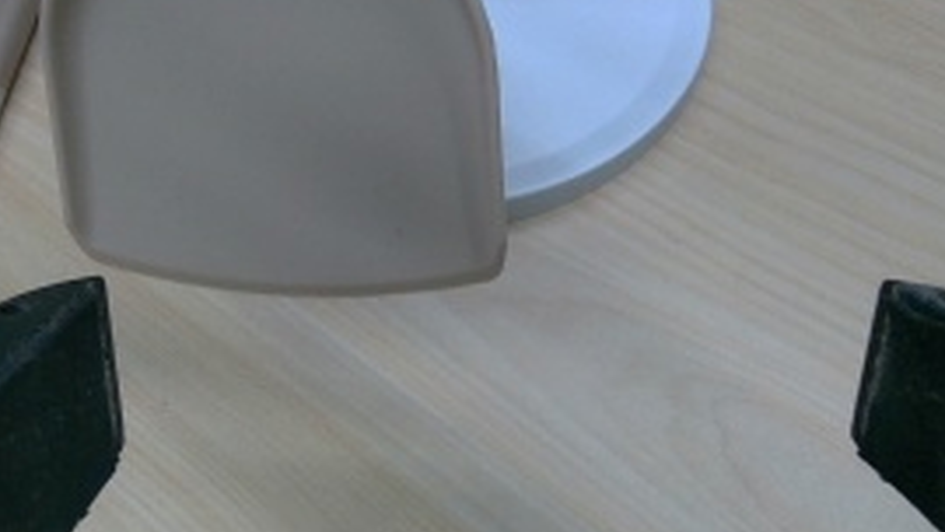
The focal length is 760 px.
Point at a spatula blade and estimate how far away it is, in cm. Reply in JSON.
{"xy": [278, 99], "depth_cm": 15.0}
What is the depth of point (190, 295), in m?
0.236
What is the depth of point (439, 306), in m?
0.230
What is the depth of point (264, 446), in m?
0.211
